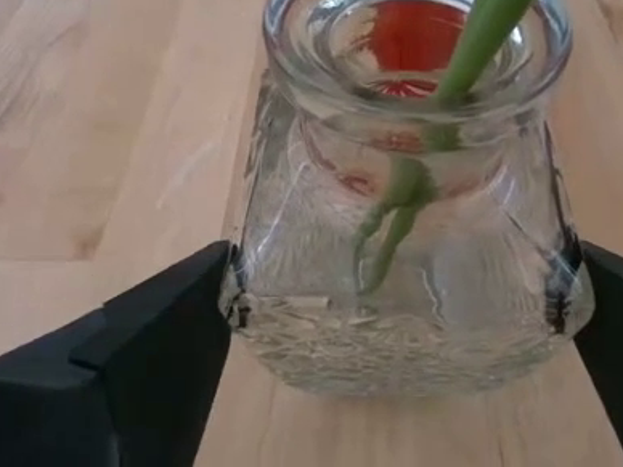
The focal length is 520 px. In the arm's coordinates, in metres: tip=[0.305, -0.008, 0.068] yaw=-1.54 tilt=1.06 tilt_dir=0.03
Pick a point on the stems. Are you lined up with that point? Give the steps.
Stems: at (477, 24)
Where the gripper would land if lowered vertically: (400, 274)
Offset right in the image: about 0.008 m
Offset up in the image: about 0.007 m
Image right, in the arm's axes = (cos(yaw), sin(yaw)) = (cos(-1.54), sin(-1.54)) = (0.031, -1.000)
Image up, in the arm's axes = (-sin(yaw), cos(yaw)) = (1.000, 0.031)
Move = offset right * image right + offset up * image up = 0.008 * (0.031, -1.000) + 0.007 * (1.000, 0.031) = (0.007, -0.008) m
New position = tip + move = (0.305, -0.008) + (0.007, -0.008) = (0.312, -0.016) m
Length of the move = sqrt(0.007^2 + (-0.008)^2) = 0.011 m
Lined up (within 0.02 m)? 0.011 < 0.02, so yes
